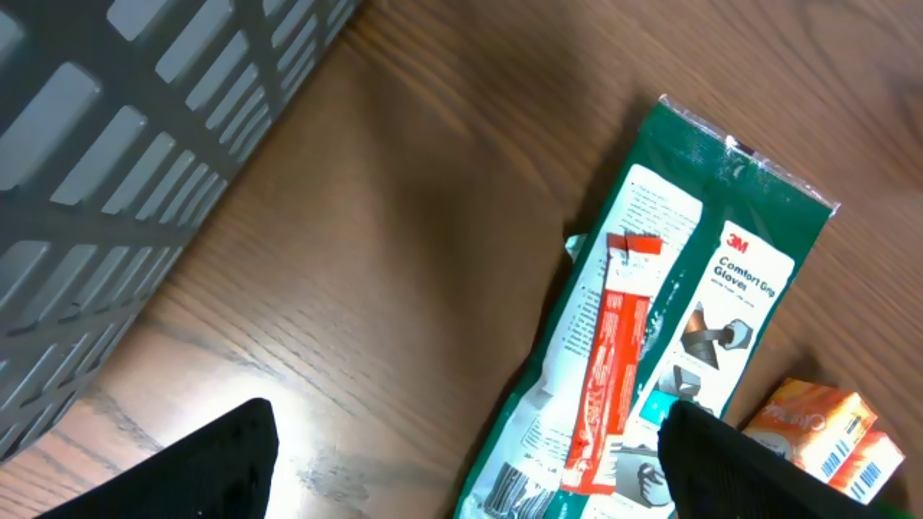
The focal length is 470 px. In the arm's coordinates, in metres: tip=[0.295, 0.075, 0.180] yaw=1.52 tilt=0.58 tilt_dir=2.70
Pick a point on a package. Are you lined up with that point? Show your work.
Package: pixel (703, 195)
Spot straight below the gripper: (386, 338)
Gap right in the picture ≈ 0.180 m
Gap up in the picture ≈ 0.086 m
Picture right, in the arm's axes = (cos(yaw), sin(yaw)) = (cos(1.52), sin(1.52)) = (0.051, 0.999)
Picture up, in the arm's axes = (-sin(yaw), cos(yaw)) = (-0.999, 0.051)
Move = gap right × picture right + gap up × picture up = 0.180 × (0.051, 0.999) + 0.086 × (-0.999, 0.051) = (-0.077, 0.184) m
Target = tip + move = (0.295, 0.075) + (-0.077, 0.184) = (0.218, 0.259) m
Distance to move = √((-0.077)² + 0.184²) = 0.199 m
Lined up (within 0.02 m)? 0.199 ≥ 0.02, so no
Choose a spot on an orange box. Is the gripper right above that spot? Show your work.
Orange box: pixel (815, 418)
Spot straight below the gripper: (386, 338)
Gap right in the picture ≈ 0.264 m
Gap up in the picture ≈ -0.050 m
Picture right, in the arm's axes = (cos(yaw), sin(yaw)) = (cos(1.52), sin(1.52)) = (0.051, 0.999)
Picture up, in the arm's axes = (-sin(yaw), cos(yaw)) = (-0.999, 0.051)
Move = gap right × picture right + gap up × picture up = 0.264 × (0.051, 0.999) + (-0.050) × (-0.999, 0.051) = (0.063, 0.261) m
Target = tip + move = (0.295, 0.075) + (0.063, 0.261) = (0.358, 0.336) m
Distance to move = √(0.063² + 0.261²) = 0.268 m
Lined up (within 0.02 m)? 0.268 ≥ 0.02, so no
